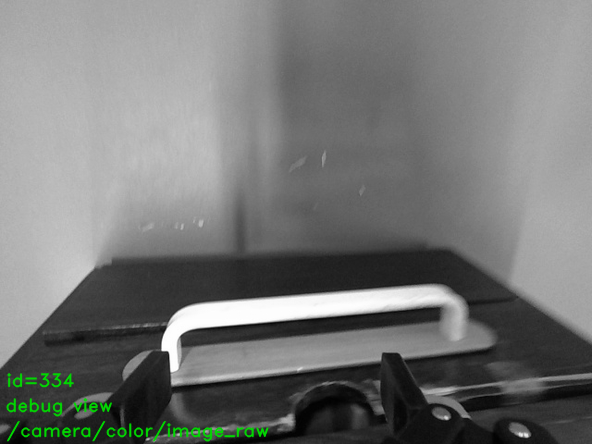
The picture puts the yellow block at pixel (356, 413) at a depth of 17 centimeters.
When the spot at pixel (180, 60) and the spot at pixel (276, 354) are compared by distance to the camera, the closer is the spot at pixel (276, 354).
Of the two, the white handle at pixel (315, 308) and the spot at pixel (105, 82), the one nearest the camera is the white handle at pixel (315, 308).
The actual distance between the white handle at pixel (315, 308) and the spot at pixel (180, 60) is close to 22 centimeters.
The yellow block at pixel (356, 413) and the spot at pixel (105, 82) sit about 29 centimeters from each other.
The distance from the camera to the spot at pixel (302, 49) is 29 centimeters.
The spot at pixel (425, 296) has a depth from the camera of 20 centimeters.
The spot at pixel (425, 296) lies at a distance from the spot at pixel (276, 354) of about 9 centimeters.
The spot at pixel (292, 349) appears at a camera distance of 20 centimeters.
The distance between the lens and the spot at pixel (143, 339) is 21 centimeters.
